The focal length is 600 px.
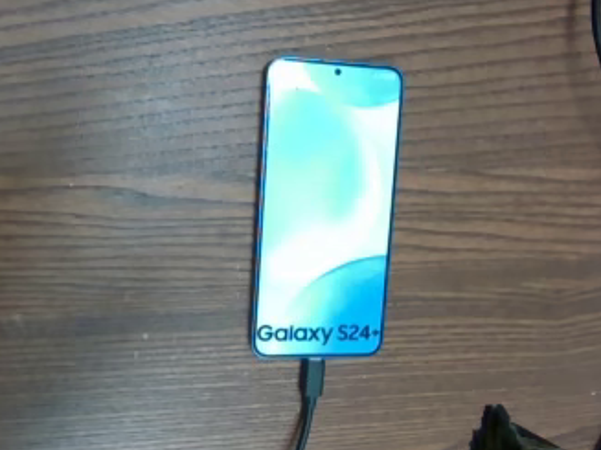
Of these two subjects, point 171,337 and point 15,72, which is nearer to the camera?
point 15,72

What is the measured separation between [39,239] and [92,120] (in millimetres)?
65

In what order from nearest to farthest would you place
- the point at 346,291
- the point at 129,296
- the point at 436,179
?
the point at 129,296, the point at 346,291, the point at 436,179

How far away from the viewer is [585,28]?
0.38 meters

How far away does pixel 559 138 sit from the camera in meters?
0.38

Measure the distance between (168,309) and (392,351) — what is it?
13.4cm

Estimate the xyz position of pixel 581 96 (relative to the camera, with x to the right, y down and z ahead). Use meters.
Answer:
(0.162, -0.075, 0.384)

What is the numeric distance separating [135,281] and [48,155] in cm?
7.8

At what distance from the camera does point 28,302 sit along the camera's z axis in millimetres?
282

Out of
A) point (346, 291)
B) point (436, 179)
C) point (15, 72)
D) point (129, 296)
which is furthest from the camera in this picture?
point (436, 179)

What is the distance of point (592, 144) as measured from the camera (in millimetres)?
391

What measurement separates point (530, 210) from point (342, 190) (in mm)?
124

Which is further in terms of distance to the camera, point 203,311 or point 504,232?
point 504,232

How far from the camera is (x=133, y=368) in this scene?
305mm

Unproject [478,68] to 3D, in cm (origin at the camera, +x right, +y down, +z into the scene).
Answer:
(9.7, -8.7, 35.8)

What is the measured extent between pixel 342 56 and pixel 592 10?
0.14 meters

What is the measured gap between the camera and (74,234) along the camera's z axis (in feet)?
0.94

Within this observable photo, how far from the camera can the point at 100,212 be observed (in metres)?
0.29

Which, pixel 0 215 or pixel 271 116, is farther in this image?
pixel 271 116

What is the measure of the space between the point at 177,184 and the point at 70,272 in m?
0.07

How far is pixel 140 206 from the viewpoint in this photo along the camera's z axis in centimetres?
29.8

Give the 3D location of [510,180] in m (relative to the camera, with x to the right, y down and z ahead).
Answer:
(0.119, -0.025, 0.373)

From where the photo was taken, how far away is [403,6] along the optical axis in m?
0.34
